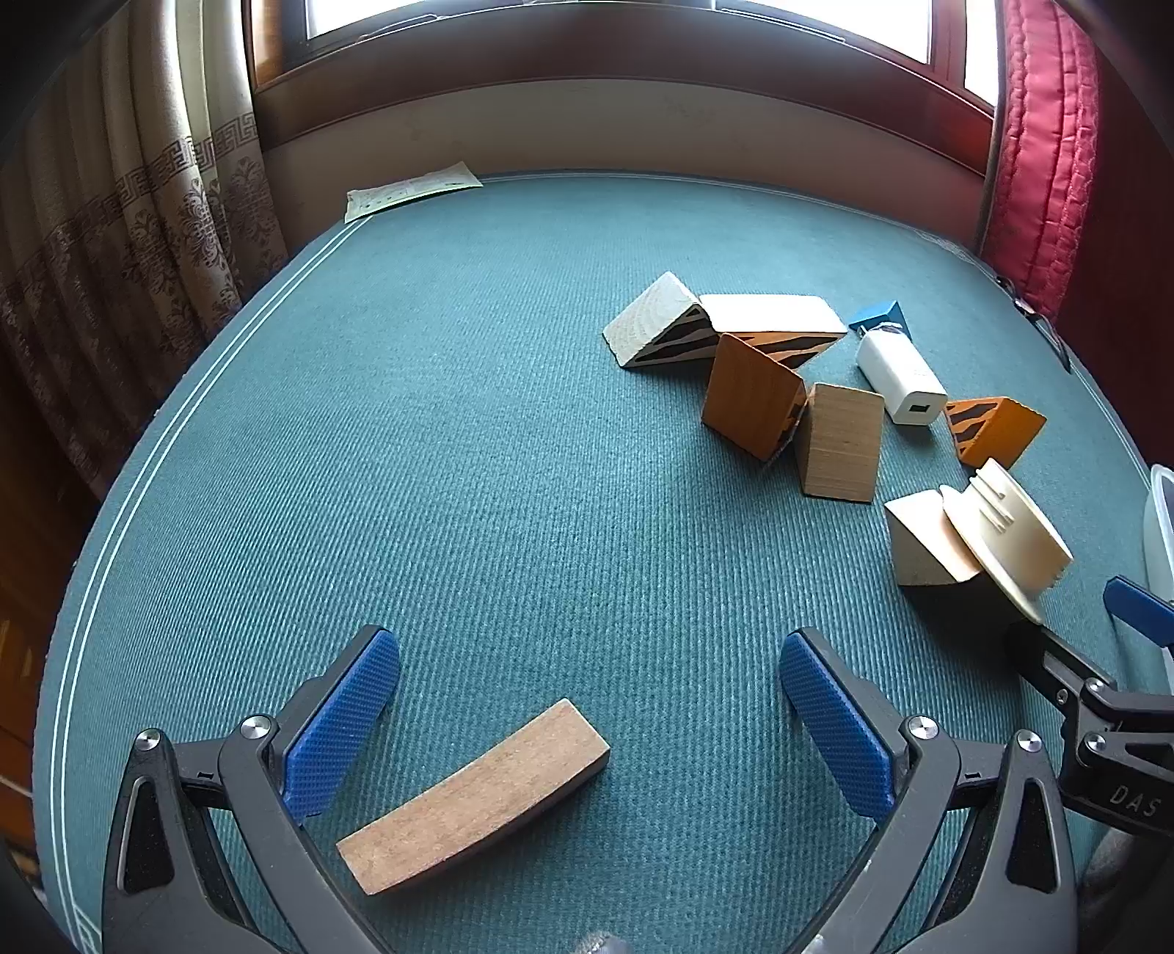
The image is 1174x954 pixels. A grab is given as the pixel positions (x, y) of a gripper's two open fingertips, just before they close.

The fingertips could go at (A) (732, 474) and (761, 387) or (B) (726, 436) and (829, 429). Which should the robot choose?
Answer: A

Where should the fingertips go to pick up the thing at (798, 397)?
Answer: [[677, 403], [889, 437]]

